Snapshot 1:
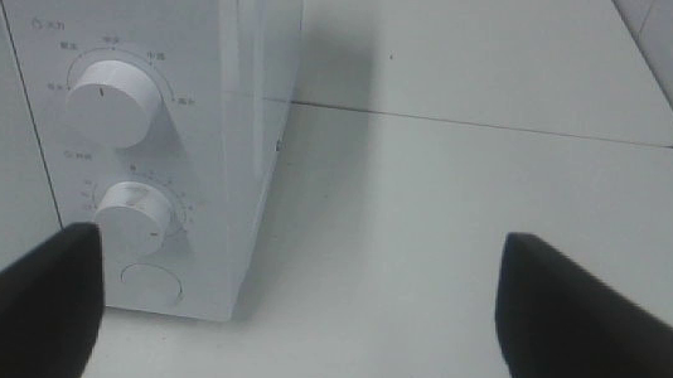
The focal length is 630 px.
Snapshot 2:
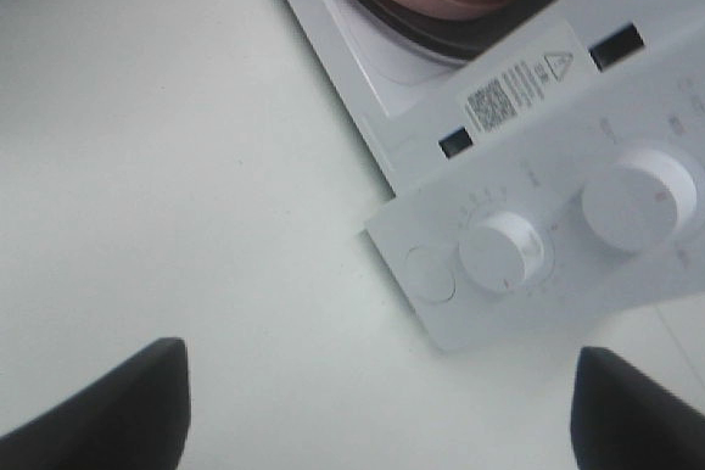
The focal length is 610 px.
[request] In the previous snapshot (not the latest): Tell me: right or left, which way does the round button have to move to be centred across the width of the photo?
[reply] Right.
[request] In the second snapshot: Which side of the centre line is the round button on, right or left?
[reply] Right.
